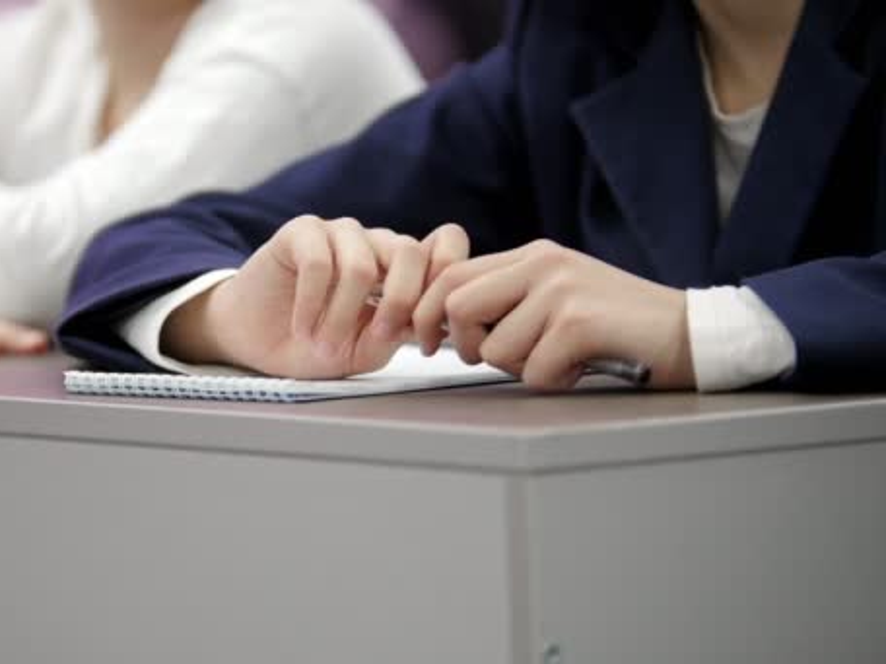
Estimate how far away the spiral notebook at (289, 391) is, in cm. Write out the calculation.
Edges: (79, 394), (485, 365)
Real size ≈ 24.2 cm
Apparent size = √((485 - 79)² + (394 - 365)²) = 407 px
Focal length ≈ 4590 px
Distance = focal length · real size / apparent size = 4590 · 24.2 / 407 = 272.9 cm
